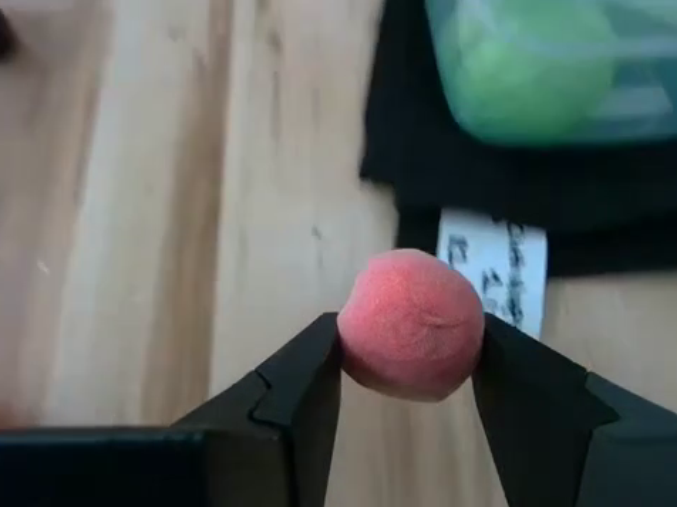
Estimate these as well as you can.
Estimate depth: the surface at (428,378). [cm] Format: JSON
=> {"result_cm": 8.7}
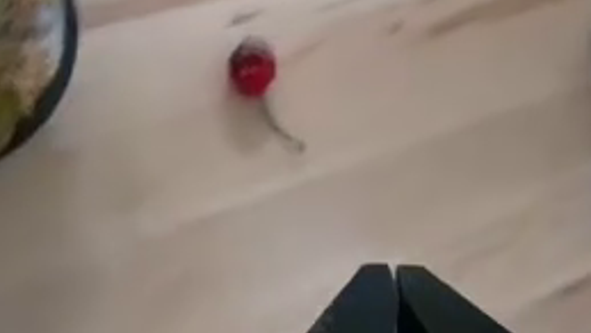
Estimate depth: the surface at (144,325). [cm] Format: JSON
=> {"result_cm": 30.3}
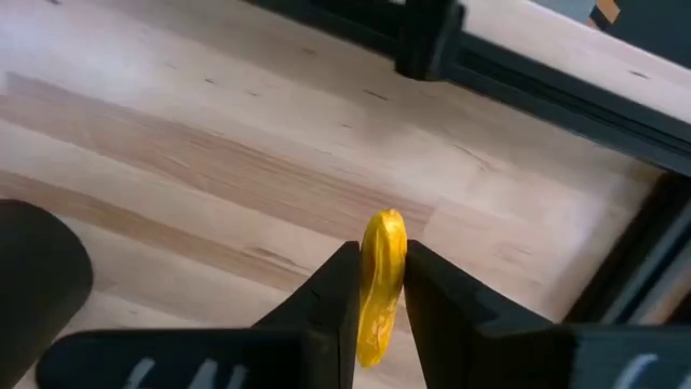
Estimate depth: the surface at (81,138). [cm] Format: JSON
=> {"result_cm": 18.4}
